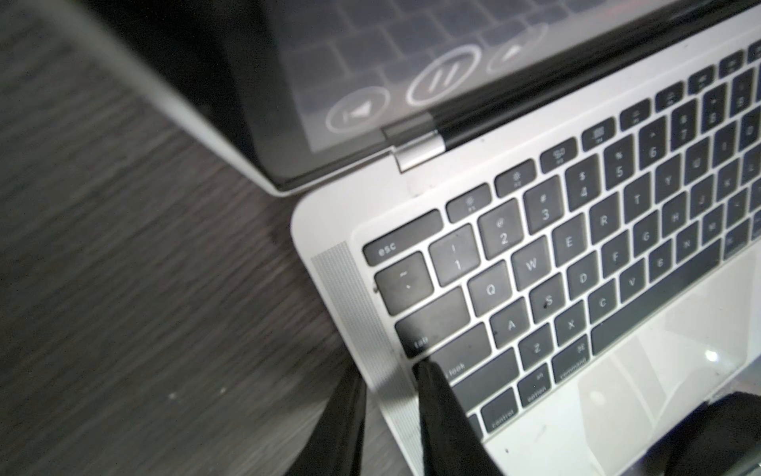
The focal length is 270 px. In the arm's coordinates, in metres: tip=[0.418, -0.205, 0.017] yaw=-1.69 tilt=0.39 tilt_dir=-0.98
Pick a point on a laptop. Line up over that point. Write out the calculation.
Laptop: pixel (521, 149)
Spot straight below the gripper: (387, 379)
Error right in the picture ≈ 0.044 m
Error up in the picture ≈ 0.075 m
Picture right, in the arm's axes = (cos(yaw), sin(yaw)) = (cos(-1.69), sin(-1.69)) = (-0.119, -0.993)
Picture up, in the arm's axes = (-sin(yaw), cos(yaw)) = (0.993, -0.119)
Move = error right × picture right + error up × picture up = 0.044 × (-0.119, -0.993) + 0.075 × (0.993, -0.119) = (0.069, -0.053) m
Target = tip + move = (0.418, -0.205) + (0.069, -0.053) = (0.487, -0.258) m
Length of the move = √(0.069² + (-0.053)²) = 0.087 m
Lined up already (within 0.02 m)? 0.087 ≥ 0.02, so no
